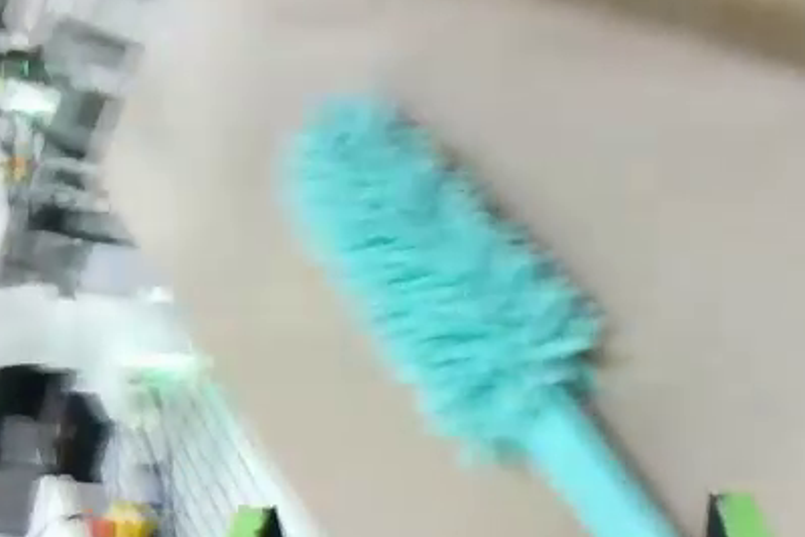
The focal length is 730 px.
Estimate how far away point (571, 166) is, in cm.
39.9
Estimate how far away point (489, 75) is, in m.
0.453
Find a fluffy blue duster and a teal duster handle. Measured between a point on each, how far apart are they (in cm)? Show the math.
Fluffy blue duster: pixel (475, 317), depth ≈ 39.2 cm
Teal duster handle: pixel (565, 441), depth ≈ 35.2 cm
Gap across the image ≈ 7.5 cm
Depth gap = 39.2 - 35.2 = 4.0 cm
Distance = √(gap across the image² + depth gap²) = √(7.5² + 4.0²) = 8.5 cm
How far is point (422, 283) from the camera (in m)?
0.421
